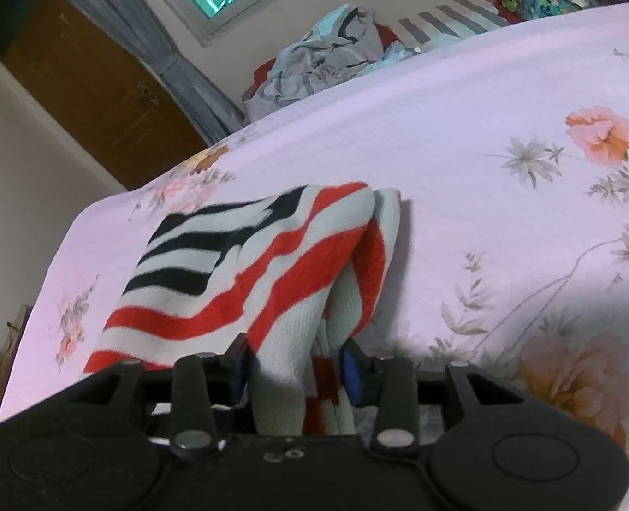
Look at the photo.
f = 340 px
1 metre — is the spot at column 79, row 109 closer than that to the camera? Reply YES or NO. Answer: NO
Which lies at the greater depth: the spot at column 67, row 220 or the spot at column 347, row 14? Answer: The spot at column 67, row 220
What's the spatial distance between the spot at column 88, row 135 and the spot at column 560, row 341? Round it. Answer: Around 2.5 metres
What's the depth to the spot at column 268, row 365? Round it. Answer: Around 0.1 metres
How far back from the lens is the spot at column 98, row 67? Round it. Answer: Around 1.4 metres
